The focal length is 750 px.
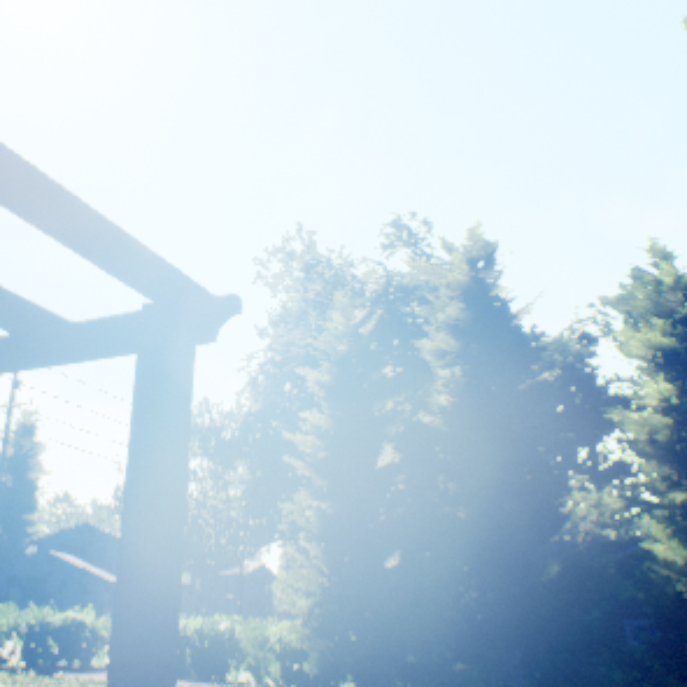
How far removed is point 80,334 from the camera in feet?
9.67

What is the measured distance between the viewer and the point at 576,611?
2171 cm

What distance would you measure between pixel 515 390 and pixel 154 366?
69.8 ft

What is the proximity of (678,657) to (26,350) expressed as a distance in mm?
21252

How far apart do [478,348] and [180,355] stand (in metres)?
21.9

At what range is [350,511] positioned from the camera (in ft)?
80.7

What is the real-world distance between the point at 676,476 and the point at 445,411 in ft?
19.1

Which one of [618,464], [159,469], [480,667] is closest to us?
[159,469]

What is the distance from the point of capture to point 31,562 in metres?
64.6

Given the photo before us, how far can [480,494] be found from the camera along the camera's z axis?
21.9 meters

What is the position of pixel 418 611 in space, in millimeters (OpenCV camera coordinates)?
(1707, 7123, 21891)

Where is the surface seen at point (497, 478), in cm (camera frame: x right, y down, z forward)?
(399, 365, 2277)

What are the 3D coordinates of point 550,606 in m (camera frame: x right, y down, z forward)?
(4.68, 6.21, 20.18)

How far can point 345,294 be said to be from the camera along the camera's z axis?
4233 cm

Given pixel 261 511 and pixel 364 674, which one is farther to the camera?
pixel 261 511

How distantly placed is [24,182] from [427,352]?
2278 cm

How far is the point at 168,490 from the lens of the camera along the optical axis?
2565mm

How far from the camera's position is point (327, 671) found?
874 inches

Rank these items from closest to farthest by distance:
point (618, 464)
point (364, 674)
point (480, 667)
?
1. point (364, 674)
2. point (480, 667)
3. point (618, 464)

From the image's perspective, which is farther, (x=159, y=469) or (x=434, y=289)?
(x=434, y=289)

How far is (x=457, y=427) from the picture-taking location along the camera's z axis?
22.8 m

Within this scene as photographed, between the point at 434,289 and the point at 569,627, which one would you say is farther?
the point at 434,289

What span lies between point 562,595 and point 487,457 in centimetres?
427
